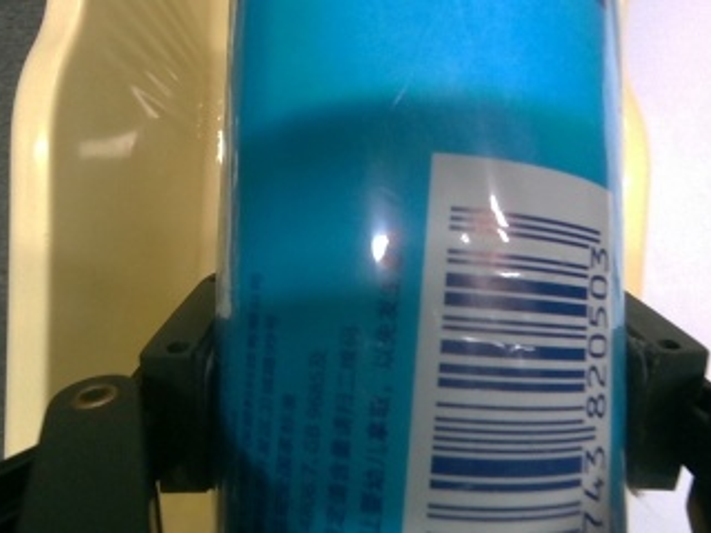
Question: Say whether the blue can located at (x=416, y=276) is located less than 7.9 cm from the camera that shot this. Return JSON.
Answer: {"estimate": true}

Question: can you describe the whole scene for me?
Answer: a shiny blue cylindrical container with a barcode label and some small printed text is held between two black gripper fingers. behind it is a pale yellow tray, with a white surface off to the right.

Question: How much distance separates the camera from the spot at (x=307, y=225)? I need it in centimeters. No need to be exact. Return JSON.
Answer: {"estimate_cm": 6}

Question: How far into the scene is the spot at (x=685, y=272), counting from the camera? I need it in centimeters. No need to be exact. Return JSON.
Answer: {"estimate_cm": 31}

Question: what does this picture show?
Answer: it's a close-up of a blue cylindrical container with a barcode, held by a black gripper over a yellowish tray.

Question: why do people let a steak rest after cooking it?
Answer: resting helps the meat hold on to more of its juices when you cut it.

